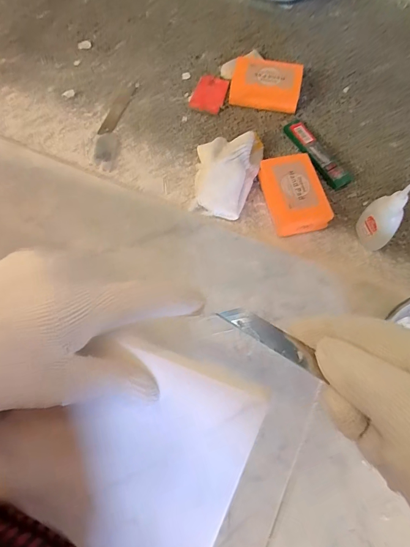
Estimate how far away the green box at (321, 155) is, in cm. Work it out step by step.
Edges: (290, 122), (345, 186)
True size ≈ 10.9 cm
Size in pixels = √((345 - 290)² + (186 - 122)²) = 84 px
Focal length ≈ 350 px
Distance from the camera = focal length · true size / size in pixels = 350 · 10.9 / 84 = 45.4 cm
